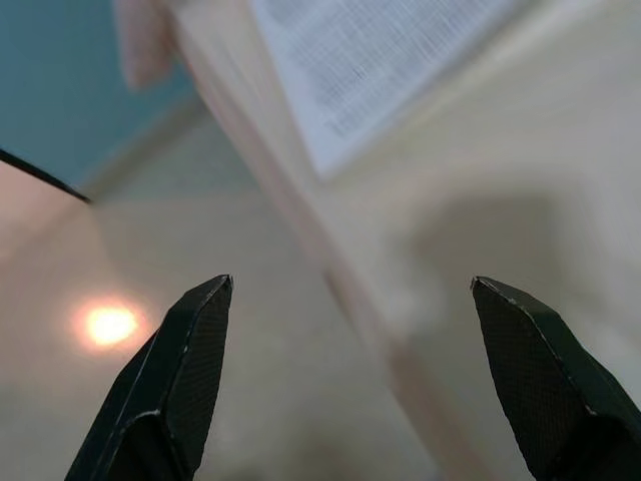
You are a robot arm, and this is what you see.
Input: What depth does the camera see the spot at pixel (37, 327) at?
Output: 888 mm
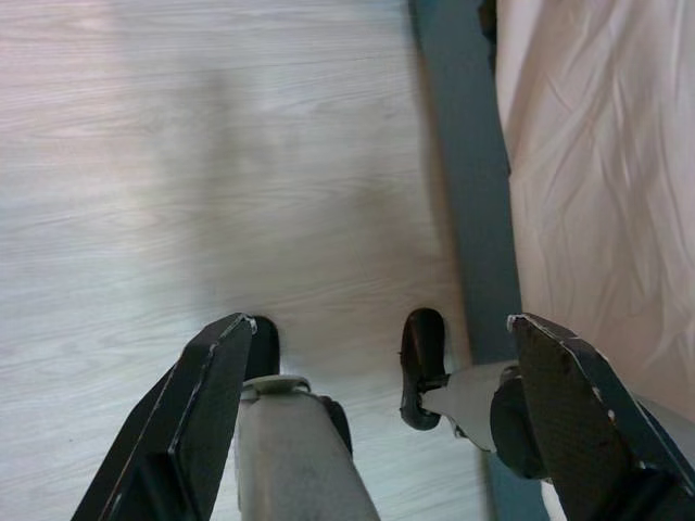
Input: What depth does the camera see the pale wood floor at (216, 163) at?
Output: 640 mm
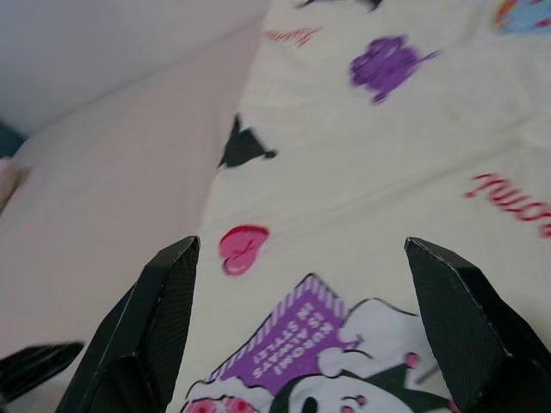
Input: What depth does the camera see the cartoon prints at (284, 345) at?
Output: 310 mm
